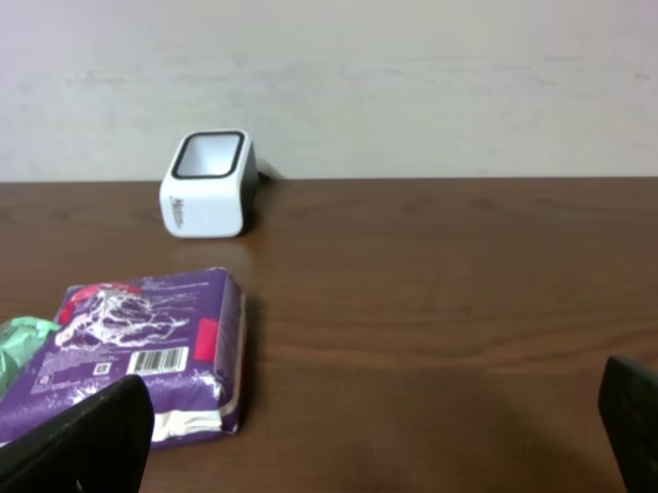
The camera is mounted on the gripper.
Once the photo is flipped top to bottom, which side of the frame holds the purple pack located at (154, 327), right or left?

left

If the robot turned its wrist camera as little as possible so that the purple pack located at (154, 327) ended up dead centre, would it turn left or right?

left

